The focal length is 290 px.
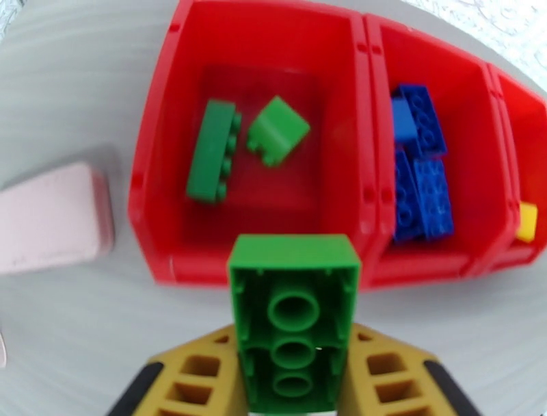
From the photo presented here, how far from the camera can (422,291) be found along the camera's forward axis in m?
0.221

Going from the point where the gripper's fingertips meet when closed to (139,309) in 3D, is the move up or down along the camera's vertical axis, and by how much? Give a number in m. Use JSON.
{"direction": "down", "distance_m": 0.035}

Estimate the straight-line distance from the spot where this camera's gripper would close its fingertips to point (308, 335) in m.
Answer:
0.024

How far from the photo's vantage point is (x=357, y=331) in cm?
8.0

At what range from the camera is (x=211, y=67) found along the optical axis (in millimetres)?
209

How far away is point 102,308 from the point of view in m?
0.176

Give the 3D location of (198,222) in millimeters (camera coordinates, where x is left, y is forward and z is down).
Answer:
(62, 195, 16)

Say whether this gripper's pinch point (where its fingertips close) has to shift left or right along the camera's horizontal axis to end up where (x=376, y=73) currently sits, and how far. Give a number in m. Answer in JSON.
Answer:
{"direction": "right", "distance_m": 0.049}

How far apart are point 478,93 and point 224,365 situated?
24.5 cm

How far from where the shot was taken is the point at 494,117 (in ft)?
0.543

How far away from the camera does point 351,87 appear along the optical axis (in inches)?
6.03

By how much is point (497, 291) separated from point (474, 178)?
153mm

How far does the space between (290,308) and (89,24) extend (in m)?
0.329

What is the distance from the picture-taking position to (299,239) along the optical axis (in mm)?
79

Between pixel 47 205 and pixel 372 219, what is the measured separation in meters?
0.218

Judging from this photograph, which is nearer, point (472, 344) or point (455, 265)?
point (455, 265)

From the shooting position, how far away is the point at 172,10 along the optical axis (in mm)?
215

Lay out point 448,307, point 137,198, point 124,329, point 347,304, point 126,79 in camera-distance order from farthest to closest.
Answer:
point 448,307, point 126,79, point 124,329, point 137,198, point 347,304

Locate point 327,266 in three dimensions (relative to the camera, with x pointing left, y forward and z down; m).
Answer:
(-0.009, 0.064, 0.015)

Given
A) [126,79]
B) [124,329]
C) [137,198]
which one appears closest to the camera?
[137,198]

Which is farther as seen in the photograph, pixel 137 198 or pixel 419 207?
pixel 419 207

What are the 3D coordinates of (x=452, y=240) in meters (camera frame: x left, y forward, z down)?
(-0.140, 0.209, 0.034)

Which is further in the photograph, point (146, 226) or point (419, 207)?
point (419, 207)

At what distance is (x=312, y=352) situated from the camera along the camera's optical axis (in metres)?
0.068

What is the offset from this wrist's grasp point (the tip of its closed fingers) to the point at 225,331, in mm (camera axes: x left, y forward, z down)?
(22, -10, -7)

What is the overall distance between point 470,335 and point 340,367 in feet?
0.846

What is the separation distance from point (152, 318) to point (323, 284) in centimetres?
16.8
